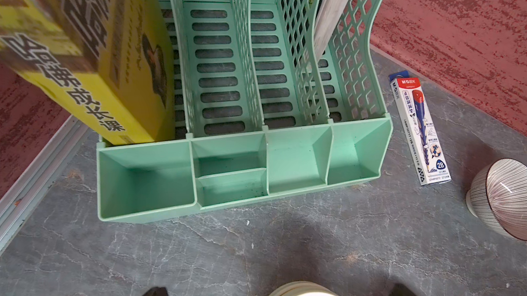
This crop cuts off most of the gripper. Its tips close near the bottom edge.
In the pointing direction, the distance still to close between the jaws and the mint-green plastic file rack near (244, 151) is 205mm.
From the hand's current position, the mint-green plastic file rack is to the left.
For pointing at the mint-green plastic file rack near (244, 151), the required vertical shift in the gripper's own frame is down.
